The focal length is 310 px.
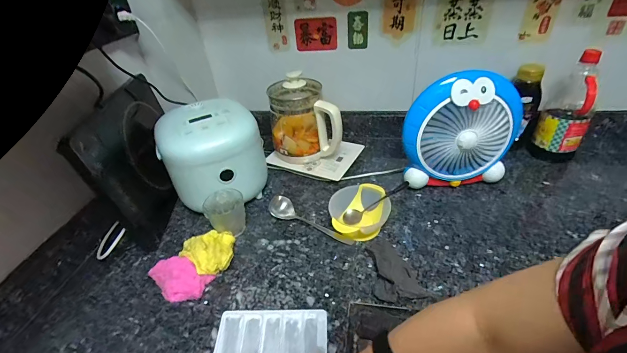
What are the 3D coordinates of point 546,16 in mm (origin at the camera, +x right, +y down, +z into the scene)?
(509, -350, 682)

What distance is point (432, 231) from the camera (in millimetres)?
640

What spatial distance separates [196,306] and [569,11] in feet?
3.193

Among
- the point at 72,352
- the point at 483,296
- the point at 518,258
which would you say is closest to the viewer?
the point at 483,296

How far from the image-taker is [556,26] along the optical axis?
2.303 feet

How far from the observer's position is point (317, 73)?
3.054 feet

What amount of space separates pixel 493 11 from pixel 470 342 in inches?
27.13

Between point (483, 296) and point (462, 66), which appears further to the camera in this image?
point (462, 66)

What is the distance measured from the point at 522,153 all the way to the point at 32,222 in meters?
1.196

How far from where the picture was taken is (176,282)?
549 millimetres

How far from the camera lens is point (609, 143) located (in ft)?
2.556

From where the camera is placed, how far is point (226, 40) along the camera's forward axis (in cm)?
89.5

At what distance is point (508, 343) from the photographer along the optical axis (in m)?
0.287

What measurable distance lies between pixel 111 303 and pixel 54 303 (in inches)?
4.17

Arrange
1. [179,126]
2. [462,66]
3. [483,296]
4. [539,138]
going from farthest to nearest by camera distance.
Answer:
[462,66], [539,138], [179,126], [483,296]

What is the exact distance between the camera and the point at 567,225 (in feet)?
2.015

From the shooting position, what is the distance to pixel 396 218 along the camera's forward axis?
2.218 feet

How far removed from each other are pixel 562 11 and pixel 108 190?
998 millimetres

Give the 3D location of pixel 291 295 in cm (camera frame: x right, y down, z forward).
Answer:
(-3.8, 21.0, 54.8)

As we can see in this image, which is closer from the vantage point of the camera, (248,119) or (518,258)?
(518,258)

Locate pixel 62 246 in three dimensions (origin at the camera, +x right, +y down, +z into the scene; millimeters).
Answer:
(-491, 137, 610)

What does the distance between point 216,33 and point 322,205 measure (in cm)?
58.0

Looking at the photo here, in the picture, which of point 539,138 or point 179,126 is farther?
point 539,138
